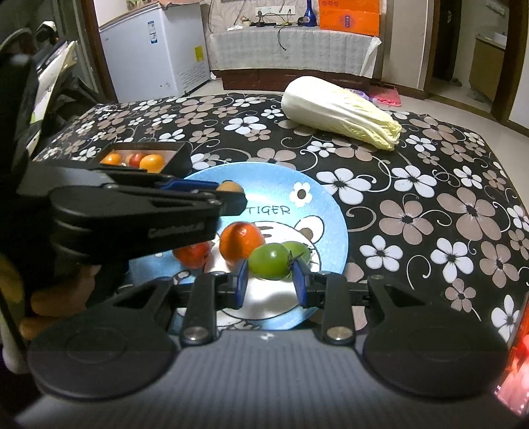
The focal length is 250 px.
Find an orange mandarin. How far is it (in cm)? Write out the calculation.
Position in the image: (241, 243)
Edge pixels: (221, 255), (257, 227)
Span in the image = √((257 − 221)² + (255 − 227)²) = 46 px
True span ≈ 4.0 cm
Distance from the camera = focal length × true span / span in the image = 250 × 4.0 / 46 = 21.7 cm
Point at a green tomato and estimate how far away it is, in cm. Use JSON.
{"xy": [269, 261], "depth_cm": 13.2}
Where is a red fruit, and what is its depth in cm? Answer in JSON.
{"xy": [193, 256], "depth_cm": 20.5}
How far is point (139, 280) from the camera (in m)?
0.187
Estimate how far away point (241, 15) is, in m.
1.678
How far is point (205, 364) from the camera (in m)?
0.045
